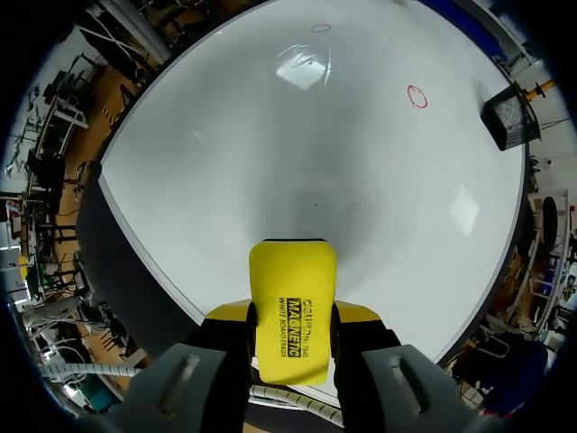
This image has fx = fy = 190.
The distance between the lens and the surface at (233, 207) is 16.6 cm.
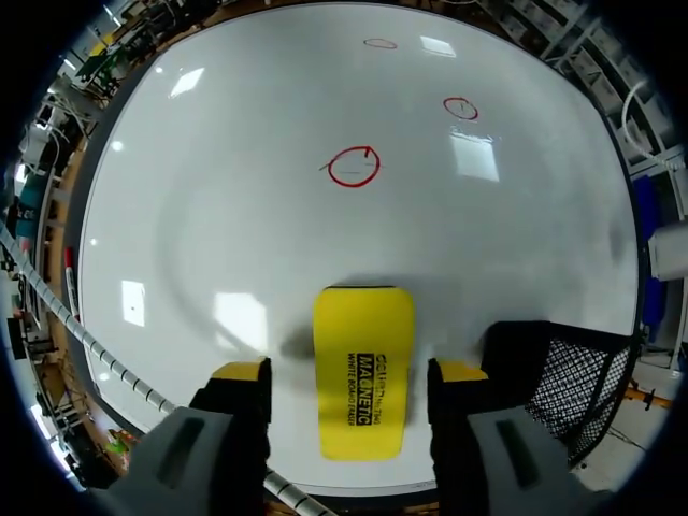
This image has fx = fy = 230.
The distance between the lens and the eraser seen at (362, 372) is 10.4 cm.
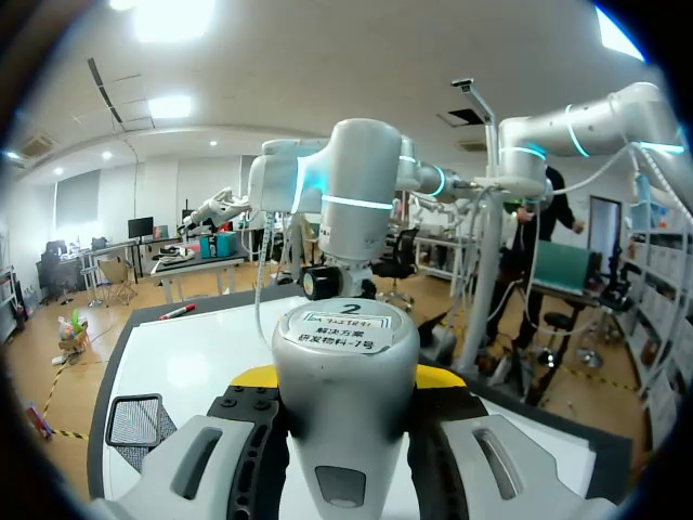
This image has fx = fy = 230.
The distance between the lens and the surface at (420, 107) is 254.2 cm.
